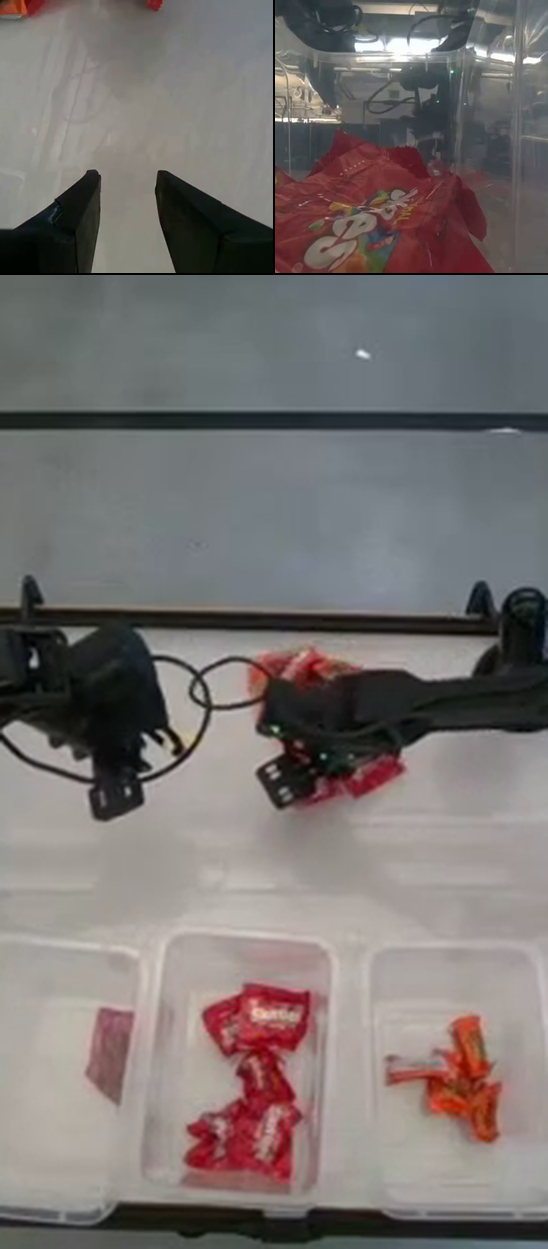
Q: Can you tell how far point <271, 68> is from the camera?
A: It's about 10.8 in away.
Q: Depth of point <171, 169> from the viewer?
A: Approximately 9.9 in.
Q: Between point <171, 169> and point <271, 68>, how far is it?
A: Estimated: 5.8 in.
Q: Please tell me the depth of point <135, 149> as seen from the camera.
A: It's about 9.8 in away.
